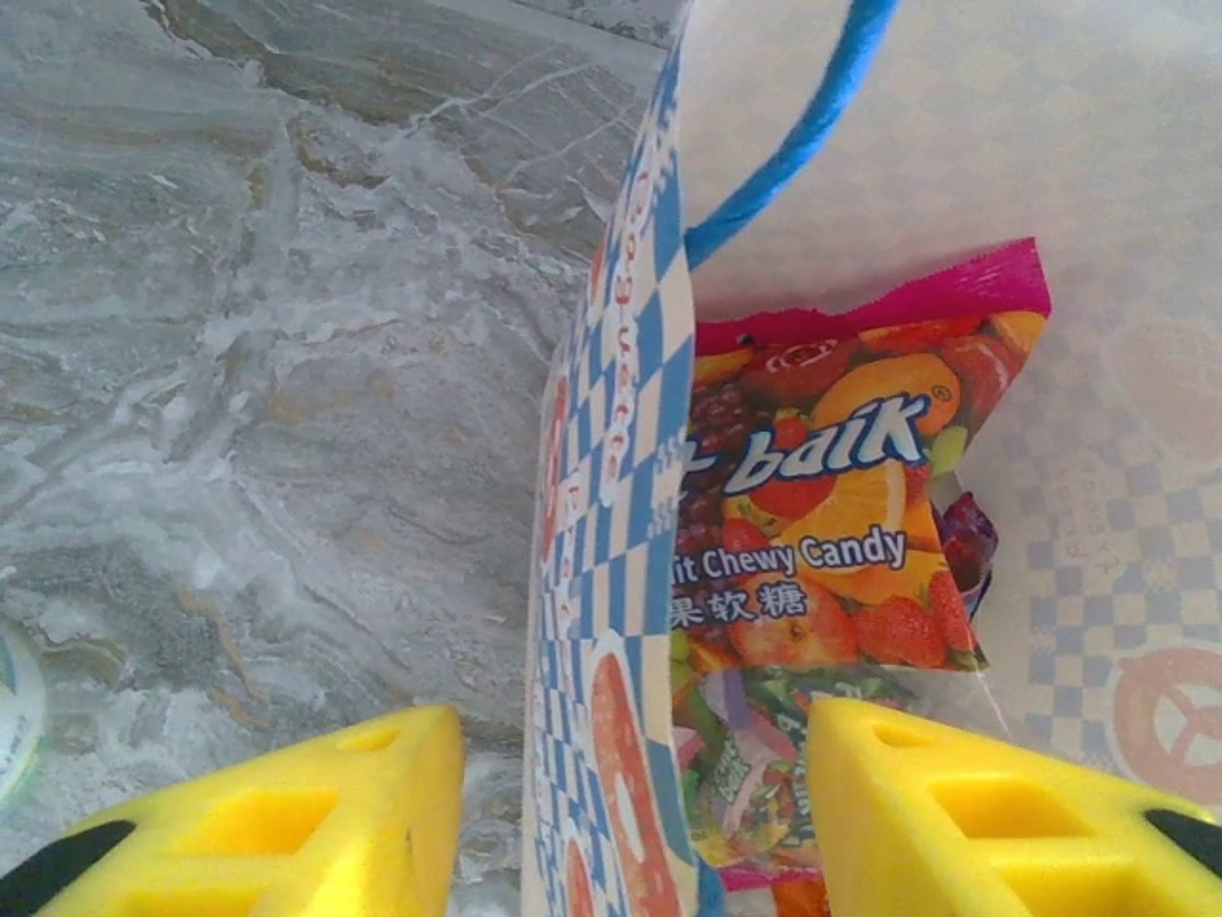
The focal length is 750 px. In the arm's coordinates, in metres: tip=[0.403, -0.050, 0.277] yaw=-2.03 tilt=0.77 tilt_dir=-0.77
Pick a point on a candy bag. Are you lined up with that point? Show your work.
Candy bag: pixel (812, 574)
Where the gripper would land if it went straight down: (468, 692)
Error right in the picture: about 0.087 m
Error up in the picture: about 0.036 m
Picture right, in the arm's axes = (cos(yaw), sin(yaw)) = (cos(-2.03), sin(-2.03)) = (-0.443, -0.896)
Picture up, in the arm's axes = (-sin(yaw), cos(yaw)) = (0.896, -0.443)
Move = error right * picture right + error up * picture up = 0.087 * (-0.443, -0.896) + 0.036 * (0.896, -0.443) = (-0.006, -0.094) m
Target = tip + move = (0.403, -0.050) + (-0.006, -0.094) = (0.397, -0.144) m
Length of the move = sqrt((-0.006)^2 + (-0.094)^2) = 0.094 m
Lined up (within 0.02 m)? 0.094 >= 0.02, so no
